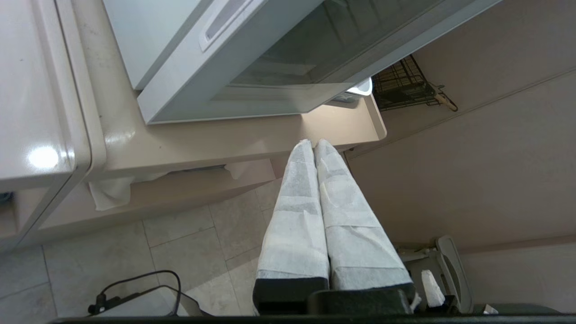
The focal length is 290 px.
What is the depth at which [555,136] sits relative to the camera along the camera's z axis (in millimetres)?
1487

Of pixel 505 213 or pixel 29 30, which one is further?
pixel 505 213

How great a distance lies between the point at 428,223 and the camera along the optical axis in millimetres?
1962

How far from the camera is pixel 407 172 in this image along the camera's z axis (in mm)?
2009

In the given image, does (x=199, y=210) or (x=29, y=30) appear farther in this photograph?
(x=199, y=210)

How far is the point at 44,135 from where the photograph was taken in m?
0.327

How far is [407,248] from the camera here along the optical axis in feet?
5.861

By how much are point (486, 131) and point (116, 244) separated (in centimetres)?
195.2

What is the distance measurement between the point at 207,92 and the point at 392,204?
1978mm

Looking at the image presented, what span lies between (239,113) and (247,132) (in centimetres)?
5.8

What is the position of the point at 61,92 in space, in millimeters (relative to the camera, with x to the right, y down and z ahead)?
(-257, -83, 329)

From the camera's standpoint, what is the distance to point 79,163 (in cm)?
33.1

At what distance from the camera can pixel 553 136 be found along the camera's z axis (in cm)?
149.2

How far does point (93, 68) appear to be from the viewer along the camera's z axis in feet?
1.289

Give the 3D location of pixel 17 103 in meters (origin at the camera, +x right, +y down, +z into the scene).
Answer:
(-0.298, -0.069, 0.320)

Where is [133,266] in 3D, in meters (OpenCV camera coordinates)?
(-0.624, 0.402, 1.174)

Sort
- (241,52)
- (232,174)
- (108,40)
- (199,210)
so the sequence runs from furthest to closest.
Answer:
(199,210)
(232,174)
(108,40)
(241,52)

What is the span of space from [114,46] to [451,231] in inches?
79.76

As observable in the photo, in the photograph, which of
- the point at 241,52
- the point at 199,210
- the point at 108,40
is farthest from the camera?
the point at 199,210

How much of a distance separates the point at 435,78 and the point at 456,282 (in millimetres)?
1190

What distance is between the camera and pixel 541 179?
1548 mm

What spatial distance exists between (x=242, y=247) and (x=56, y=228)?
94.2cm

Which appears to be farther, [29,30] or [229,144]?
[229,144]
